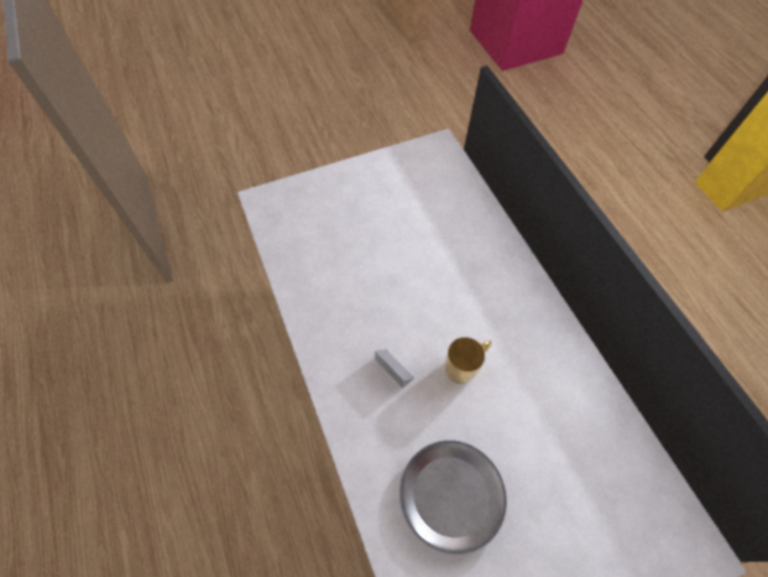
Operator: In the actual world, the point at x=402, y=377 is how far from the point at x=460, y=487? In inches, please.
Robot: 9.5 inches
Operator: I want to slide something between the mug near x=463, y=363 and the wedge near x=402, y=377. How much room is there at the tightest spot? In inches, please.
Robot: 2.7 inches
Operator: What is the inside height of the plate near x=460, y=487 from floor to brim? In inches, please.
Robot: 0.8 inches
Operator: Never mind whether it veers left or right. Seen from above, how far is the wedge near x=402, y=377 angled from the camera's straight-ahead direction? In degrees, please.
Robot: 44 degrees
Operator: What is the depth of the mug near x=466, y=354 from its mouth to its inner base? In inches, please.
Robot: 3.5 inches
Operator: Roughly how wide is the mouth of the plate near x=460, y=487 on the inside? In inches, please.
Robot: 7.9 inches
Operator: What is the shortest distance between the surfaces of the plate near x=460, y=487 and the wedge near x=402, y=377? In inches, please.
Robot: 5.2 inches
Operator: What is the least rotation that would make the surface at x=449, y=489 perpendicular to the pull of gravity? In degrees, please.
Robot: 0 degrees
